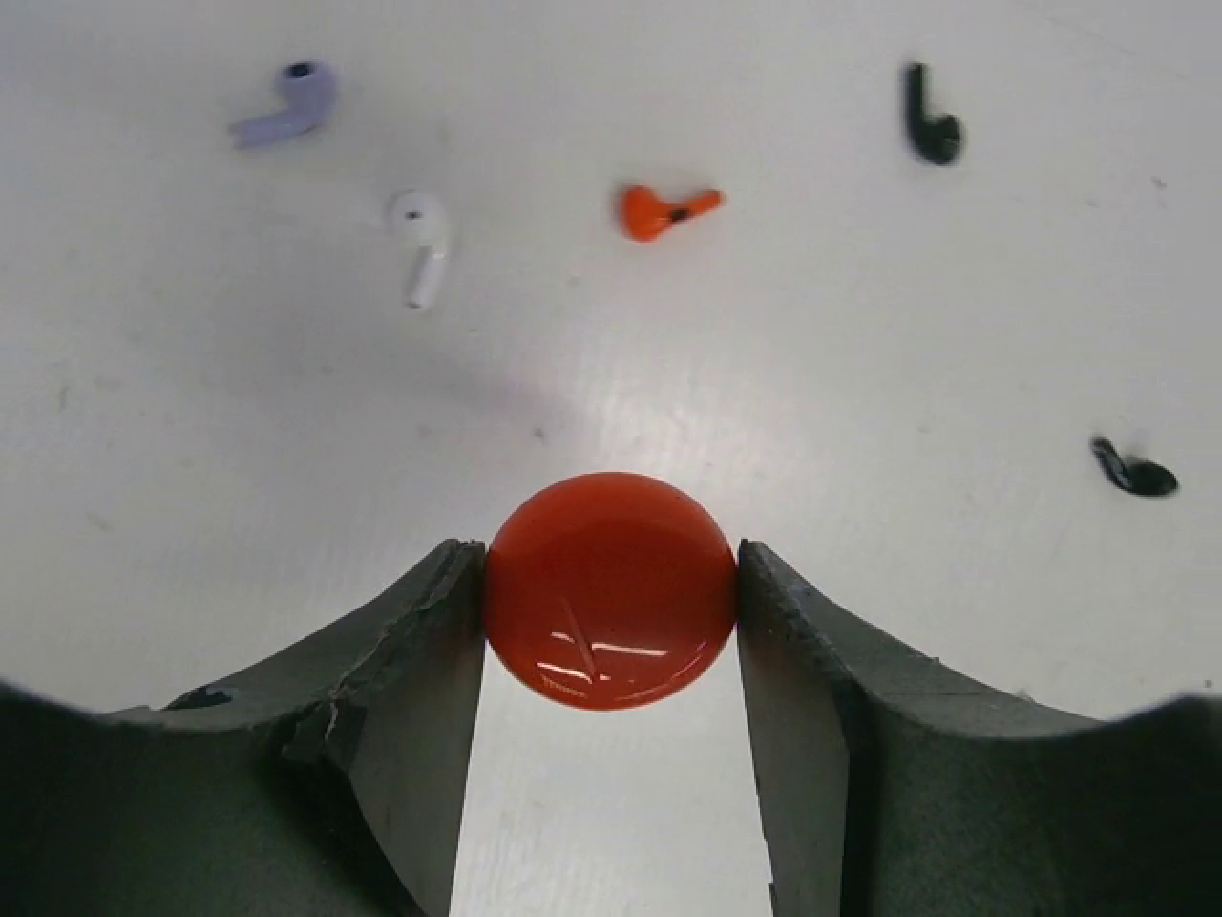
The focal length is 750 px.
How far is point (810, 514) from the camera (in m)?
0.26
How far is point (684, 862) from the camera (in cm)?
27.7
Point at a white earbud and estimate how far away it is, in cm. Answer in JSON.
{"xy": [417, 214], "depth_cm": 21.4}
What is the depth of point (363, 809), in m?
0.08
